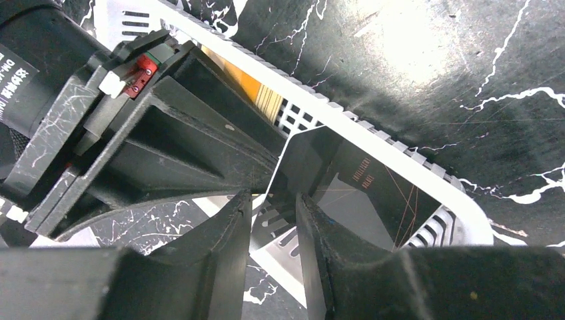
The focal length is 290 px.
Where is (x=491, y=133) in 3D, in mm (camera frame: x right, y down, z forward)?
(92, -12, 122)

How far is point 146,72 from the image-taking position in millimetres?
120

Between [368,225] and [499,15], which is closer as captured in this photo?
[499,15]

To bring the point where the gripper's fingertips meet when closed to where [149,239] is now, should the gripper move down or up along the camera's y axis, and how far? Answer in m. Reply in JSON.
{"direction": "down", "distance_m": 0.080}

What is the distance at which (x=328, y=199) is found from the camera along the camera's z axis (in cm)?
17.4

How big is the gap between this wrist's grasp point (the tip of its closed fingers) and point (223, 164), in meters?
0.03

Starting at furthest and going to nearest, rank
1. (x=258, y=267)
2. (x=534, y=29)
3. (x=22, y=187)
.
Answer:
(x=258, y=267)
(x=22, y=187)
(x=534, y=29)

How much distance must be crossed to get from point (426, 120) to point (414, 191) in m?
0.04

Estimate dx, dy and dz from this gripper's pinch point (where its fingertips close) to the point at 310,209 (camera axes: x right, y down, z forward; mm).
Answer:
(15, 1, -36)

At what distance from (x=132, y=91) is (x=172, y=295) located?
0.10 m

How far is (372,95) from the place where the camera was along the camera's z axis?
147mm

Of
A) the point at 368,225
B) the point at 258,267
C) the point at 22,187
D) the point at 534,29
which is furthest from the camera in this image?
the point at 258,267

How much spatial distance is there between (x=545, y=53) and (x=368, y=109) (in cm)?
7.0

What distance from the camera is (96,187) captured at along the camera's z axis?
13.0 centimetres

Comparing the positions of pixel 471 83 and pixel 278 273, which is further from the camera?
pixel 278 273

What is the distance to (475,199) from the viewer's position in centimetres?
13.3

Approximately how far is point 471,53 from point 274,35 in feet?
0.34

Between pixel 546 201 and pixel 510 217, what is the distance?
14mm

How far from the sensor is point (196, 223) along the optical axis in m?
0.29

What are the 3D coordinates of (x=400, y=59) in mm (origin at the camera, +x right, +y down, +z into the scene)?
(58, -49, 134)

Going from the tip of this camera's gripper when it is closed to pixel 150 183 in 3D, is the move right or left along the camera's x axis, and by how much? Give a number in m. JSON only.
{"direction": "left", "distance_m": 0.060}

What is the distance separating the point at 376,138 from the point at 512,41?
0.06 metres

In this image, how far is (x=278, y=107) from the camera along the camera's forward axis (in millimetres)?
169

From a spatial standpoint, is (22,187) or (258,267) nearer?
(22,187)

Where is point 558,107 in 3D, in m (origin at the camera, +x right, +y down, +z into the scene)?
(0.106, -0.021, 0.107)

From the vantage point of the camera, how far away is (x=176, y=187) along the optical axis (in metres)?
0.14

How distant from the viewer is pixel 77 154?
127 millimetres
